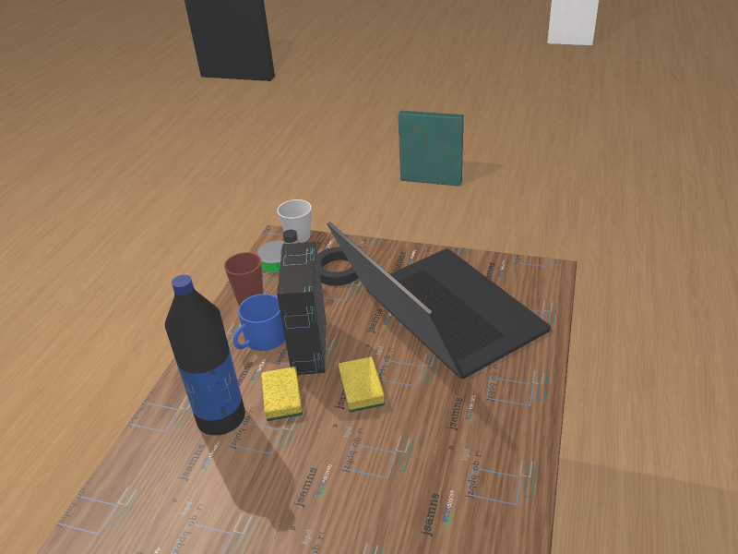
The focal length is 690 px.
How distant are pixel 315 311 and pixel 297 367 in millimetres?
142

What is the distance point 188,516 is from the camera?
1.08 m

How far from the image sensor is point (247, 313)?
139.4 cm

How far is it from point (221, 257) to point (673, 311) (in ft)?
5.43

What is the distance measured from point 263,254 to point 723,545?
129.3cm

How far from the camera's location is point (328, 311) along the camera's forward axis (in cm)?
144.9

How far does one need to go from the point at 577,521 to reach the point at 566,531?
0.04m

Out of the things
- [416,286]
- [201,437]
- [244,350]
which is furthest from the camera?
[416,286]

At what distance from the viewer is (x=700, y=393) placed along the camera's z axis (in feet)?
6.63

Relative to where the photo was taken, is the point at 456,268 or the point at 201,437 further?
the point at 456,268

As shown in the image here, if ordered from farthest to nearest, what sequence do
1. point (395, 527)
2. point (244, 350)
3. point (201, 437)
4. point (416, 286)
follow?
point (416, 286) → point (244, 350) → point (201, 437) → point (395, 527)

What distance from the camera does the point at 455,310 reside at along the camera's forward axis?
1.41 meters

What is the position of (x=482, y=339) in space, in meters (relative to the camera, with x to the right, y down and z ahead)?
(0.219, 0.121, 1.339)

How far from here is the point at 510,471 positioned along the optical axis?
1.11 meters

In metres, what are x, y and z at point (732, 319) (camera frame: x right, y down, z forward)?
(1.190, 0.140, 2.256)

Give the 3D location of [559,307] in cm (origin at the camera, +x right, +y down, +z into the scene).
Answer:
(39.1, 6.3, 141.5)

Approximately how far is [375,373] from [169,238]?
5.919 ft

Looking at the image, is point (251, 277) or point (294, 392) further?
point (251, 277)

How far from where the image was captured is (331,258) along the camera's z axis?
5.194ft

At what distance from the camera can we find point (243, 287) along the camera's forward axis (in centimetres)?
140.7

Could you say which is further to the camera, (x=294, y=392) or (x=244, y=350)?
(x=244, y=350)

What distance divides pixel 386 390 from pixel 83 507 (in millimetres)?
541

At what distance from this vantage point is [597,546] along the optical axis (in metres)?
1.67
